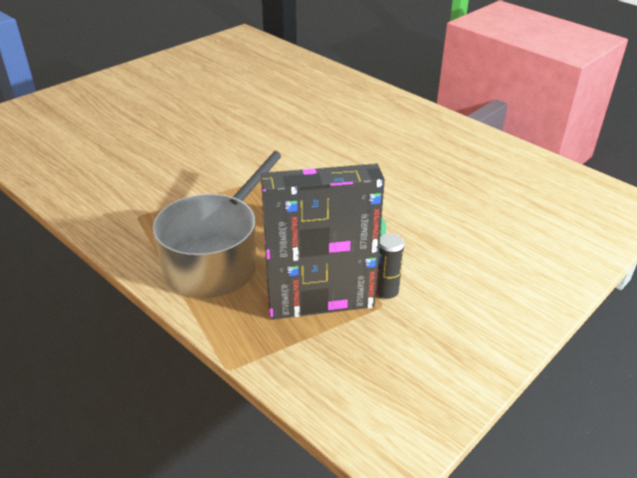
between the surface at (301,309) and the pot at (209,234) which is further from camera The pot at (209,234)
between the surface at (610,477) and the box at (321,238) which is further from camera The surface at (610,477)
between the surface at (156,238) and the surface at (338,77) which is further from camera The surface at (338,77)
between the surface at (257,238) and the surface at (310,278) which is further from camera The surface at (257,238)
Tell me how far into the scene the can at (389,266) sits, measured from the camera. Report lengths in m. 1.26 m
